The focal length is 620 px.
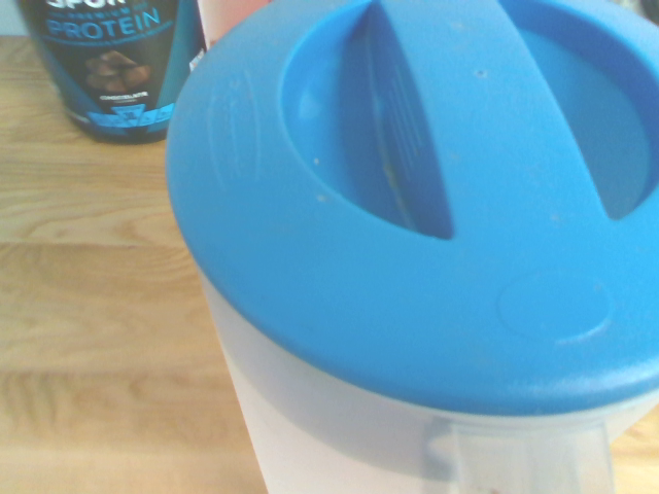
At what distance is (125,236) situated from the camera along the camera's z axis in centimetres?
45.8

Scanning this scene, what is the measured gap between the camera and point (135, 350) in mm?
407

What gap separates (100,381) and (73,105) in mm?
217

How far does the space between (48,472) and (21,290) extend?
0.425 ft

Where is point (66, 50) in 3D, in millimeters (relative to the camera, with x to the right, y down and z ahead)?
(-182, -132, 435)

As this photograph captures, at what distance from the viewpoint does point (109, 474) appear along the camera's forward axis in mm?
363

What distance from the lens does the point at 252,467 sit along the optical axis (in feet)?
1.205

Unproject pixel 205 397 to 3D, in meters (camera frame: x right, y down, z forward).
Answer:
(-0.078, 0.098, 0.391)

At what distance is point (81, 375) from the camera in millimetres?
397

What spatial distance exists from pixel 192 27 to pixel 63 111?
5.87 inches

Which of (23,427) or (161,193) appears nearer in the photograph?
(23,427)

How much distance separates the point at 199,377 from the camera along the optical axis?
39.8 centimetres

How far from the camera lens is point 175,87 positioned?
47.8cm

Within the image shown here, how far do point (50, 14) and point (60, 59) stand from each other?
0.127ft

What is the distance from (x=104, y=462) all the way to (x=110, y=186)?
210 millimetres

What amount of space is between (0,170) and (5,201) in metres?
0.033

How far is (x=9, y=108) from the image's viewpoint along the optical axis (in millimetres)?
528

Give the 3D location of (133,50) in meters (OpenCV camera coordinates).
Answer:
(-0.138, -0.133, 0.439)

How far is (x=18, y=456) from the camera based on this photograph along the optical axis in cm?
36.7

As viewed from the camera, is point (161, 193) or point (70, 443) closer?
point (70, 443)
